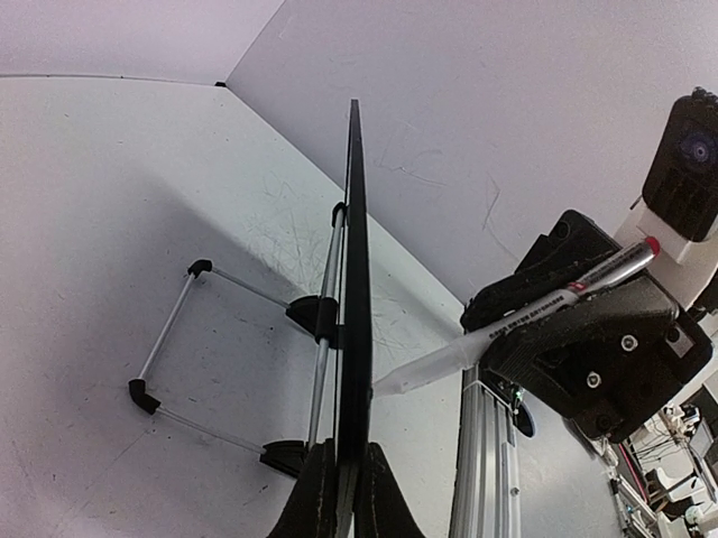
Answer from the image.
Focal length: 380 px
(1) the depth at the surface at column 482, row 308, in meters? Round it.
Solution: 0.11 meters
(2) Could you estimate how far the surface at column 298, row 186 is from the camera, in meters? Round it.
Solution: 0.63 meters
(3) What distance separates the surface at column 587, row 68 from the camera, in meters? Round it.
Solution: 0.59 meters
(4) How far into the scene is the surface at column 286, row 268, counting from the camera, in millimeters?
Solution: 442 millimeters
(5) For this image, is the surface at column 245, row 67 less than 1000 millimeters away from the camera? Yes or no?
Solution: yes
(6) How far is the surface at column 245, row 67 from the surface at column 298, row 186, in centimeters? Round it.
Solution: 38 centimeters
